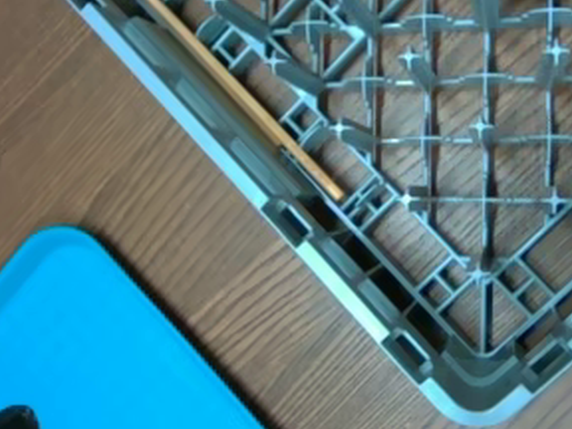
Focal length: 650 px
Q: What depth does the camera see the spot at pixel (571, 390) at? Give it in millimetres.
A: The estimated depth of the spot at pixel (571, 390) from the camera is 391 millimetres.
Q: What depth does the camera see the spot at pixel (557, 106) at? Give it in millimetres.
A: The estimated depth of the spot at pixel (557, 106) from the camera is 382 millimetres.
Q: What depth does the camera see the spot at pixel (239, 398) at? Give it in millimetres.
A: The estimated depth of the spot at pixel (239, 398) from the camera is 468 millimetres.
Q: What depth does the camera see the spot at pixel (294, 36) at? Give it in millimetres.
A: The estimated depth of the spot at pixel (294, 36) from the camera is 432 millimetres.
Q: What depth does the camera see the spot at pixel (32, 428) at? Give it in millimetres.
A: The estimated depth of the spot at pixel (32, 428) from the camera is 96 millimetres.
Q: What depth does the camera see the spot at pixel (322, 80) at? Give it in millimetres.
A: The estimated depth of the spot at pixel (322, 80) from the camera is 424 millimetres.
